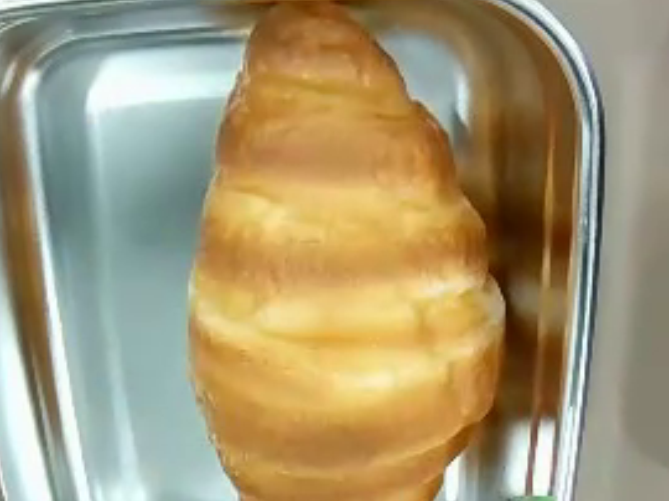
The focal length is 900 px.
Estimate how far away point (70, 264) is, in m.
0.216
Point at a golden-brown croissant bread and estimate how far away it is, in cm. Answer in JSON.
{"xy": [348, 308], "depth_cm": 17.0}
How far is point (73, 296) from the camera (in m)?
0.219
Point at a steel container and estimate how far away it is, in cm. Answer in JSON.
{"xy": [50, 125], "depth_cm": 20.2}
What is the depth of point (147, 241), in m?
0.215
